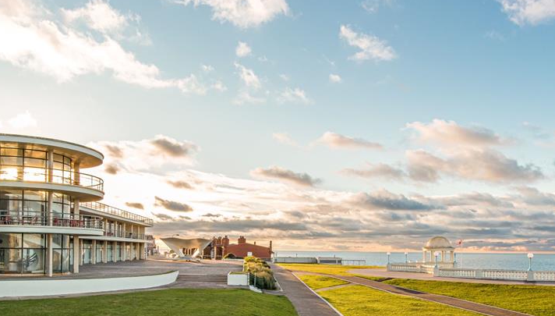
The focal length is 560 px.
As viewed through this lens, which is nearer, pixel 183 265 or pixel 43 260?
pixel 43 260

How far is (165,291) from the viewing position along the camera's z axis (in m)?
30.3

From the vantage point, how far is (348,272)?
197 feet

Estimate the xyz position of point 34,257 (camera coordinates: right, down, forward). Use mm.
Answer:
(-14883, 6074, 33318)

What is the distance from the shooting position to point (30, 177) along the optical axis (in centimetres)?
3380

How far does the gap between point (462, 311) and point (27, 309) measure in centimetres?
2125

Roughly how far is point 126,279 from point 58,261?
20.6 ft

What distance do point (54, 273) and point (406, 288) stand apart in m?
24.9

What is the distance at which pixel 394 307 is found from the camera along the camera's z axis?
31399 mm

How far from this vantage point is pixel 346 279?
5066 cm

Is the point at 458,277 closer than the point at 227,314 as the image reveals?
No

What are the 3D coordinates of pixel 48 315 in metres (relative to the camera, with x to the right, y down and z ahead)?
(-8.57, 5.89, 20.44)

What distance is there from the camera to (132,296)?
27.8 metres

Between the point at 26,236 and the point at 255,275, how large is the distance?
15.3 m

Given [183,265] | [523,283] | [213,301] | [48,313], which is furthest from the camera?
[183,265]

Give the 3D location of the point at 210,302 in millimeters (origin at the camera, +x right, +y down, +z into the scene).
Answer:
(-3123, 6688, 25807)

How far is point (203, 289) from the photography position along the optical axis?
32.3 metres

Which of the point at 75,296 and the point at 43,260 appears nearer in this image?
the point at 75,296

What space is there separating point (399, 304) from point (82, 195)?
22.0 m

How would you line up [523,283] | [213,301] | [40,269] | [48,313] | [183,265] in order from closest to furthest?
[48,313], [213,301], [40,269], [523,283], [183,265]

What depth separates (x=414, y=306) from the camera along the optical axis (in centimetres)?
3176

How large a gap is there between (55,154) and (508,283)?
3242cm

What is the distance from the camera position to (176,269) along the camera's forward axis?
4532 centimetres
